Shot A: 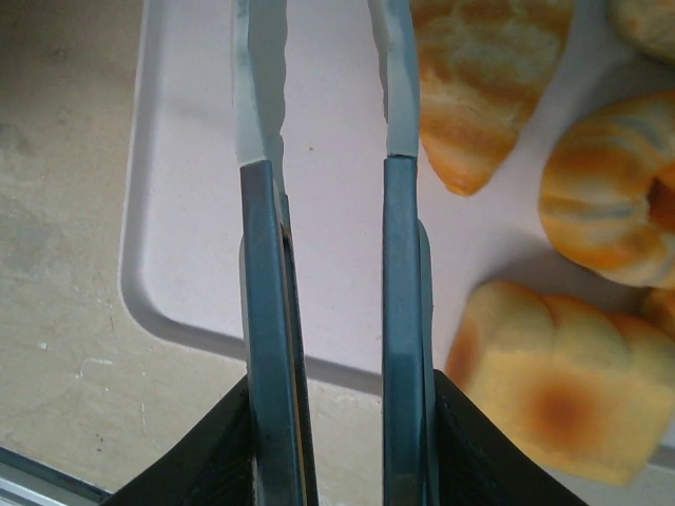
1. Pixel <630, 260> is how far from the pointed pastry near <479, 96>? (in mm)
95 mm
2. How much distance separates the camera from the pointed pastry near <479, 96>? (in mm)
172 mm
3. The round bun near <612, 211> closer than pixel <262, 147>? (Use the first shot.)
no
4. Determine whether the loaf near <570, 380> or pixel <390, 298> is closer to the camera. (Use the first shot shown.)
pixel <390, 298>
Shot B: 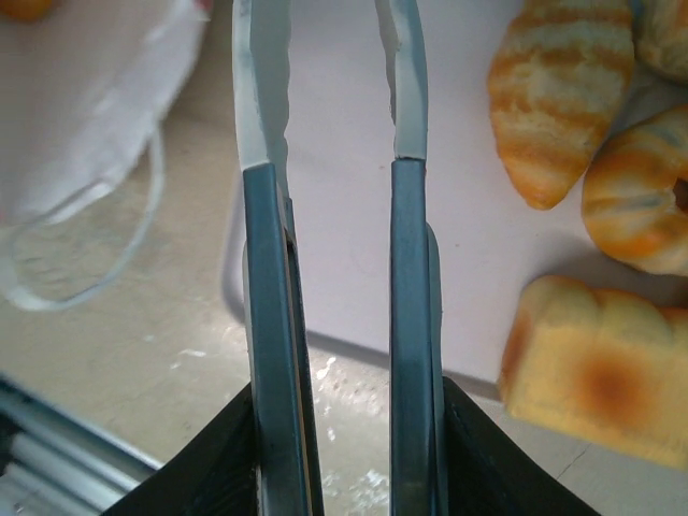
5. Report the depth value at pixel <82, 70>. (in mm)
309 mm
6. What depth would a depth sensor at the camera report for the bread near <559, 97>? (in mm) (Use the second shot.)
208 mm
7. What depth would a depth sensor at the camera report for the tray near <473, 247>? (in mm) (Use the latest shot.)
262 mm
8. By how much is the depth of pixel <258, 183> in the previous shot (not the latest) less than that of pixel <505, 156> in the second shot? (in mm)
148 mm
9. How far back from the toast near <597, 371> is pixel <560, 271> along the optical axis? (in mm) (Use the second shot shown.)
46 mm
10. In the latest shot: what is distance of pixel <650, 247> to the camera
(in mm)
205 mm
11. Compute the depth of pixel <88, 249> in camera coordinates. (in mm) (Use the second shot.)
326 mm
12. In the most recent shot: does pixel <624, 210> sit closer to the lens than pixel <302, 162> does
yes
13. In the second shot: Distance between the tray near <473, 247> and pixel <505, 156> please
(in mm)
59 mm
